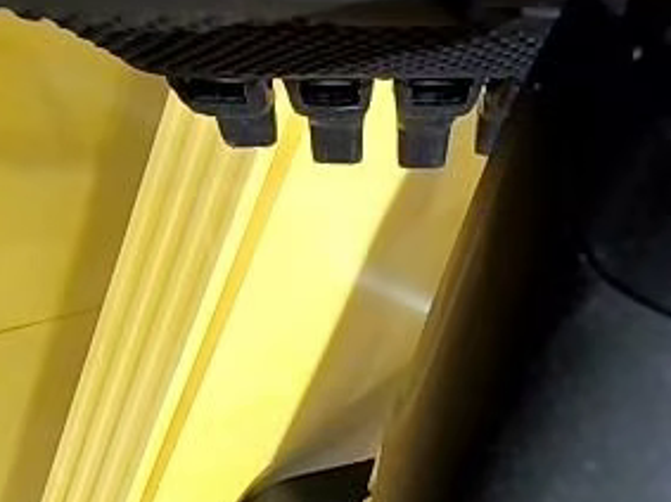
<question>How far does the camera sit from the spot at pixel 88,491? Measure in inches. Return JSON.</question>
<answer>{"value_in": 14}</answer>
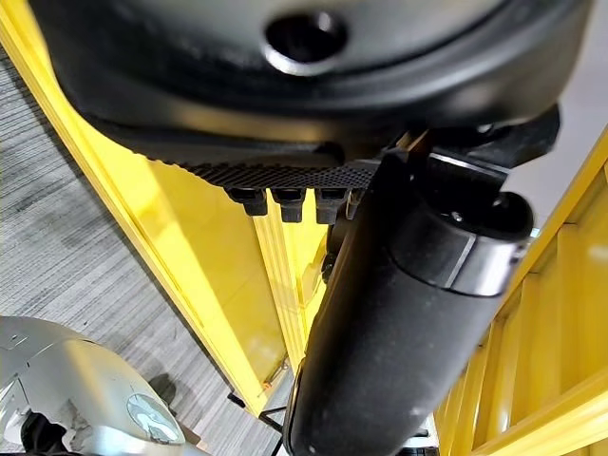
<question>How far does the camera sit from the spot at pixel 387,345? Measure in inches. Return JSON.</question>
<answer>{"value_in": 3}</answer>
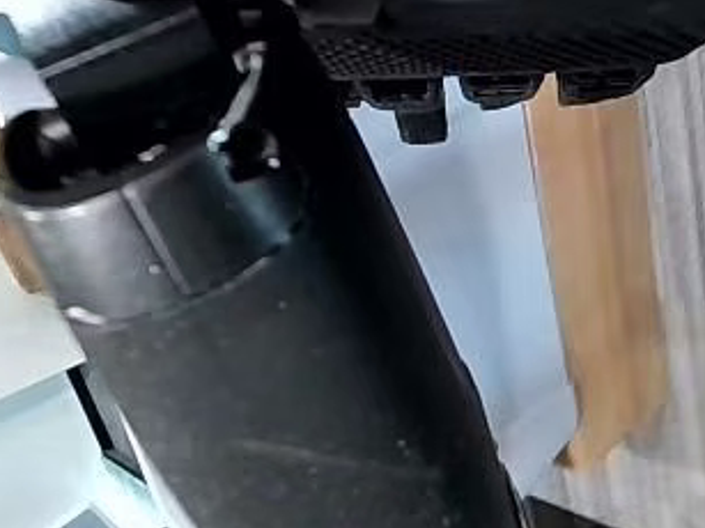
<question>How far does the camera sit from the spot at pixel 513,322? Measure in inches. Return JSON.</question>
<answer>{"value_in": 23}</answer>
